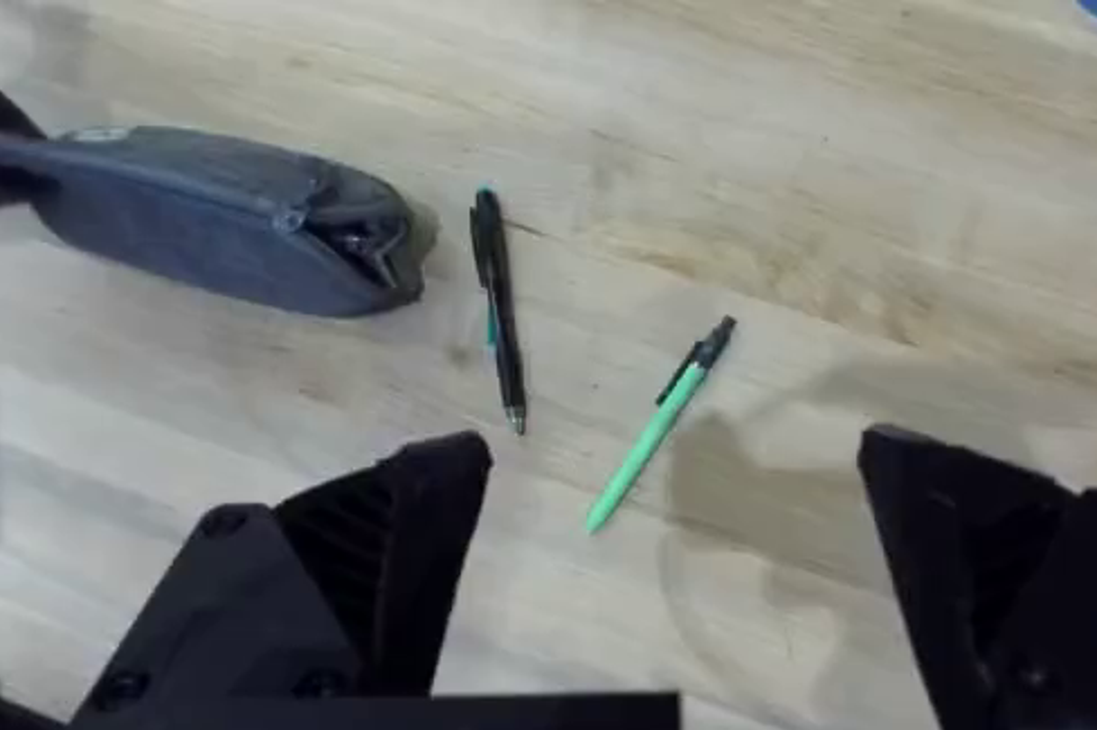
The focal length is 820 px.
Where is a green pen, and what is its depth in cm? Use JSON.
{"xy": [691, 373], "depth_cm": 45.8}
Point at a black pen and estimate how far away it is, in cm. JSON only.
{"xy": [486, 216], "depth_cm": 47.4}
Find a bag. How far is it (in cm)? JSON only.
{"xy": [250, 221], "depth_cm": 41.4}
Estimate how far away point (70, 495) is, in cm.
51.2
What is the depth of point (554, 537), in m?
0.474
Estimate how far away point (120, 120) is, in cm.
51.4
